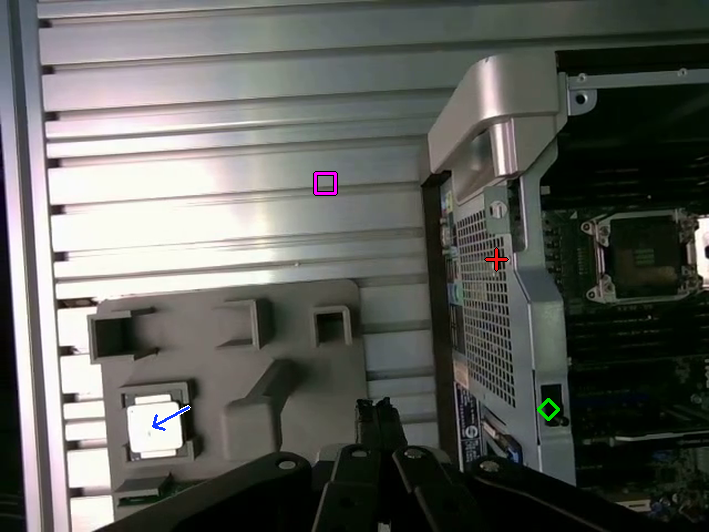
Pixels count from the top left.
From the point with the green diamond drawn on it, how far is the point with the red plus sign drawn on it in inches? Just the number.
3.2
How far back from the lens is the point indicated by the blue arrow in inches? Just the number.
13.7
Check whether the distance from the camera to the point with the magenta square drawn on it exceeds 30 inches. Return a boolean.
false
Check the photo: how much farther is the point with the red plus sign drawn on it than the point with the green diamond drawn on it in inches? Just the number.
1.5
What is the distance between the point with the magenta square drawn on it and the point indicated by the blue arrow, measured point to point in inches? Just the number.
9.5
